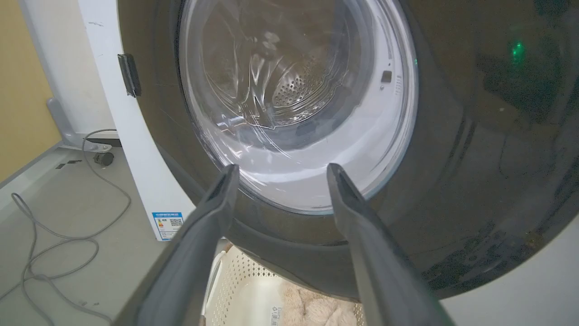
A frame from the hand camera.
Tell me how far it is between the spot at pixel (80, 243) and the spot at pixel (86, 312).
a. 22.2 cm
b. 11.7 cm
a. 22.2 cm
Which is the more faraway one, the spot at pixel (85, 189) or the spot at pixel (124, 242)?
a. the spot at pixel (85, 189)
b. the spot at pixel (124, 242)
a. the spot at pixel (85, 189)
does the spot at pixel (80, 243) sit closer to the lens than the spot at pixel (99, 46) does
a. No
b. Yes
a. No
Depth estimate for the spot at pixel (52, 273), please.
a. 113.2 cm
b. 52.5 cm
b. 52.5 cm
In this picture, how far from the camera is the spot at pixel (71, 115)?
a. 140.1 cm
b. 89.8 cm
b. 89.8 cm
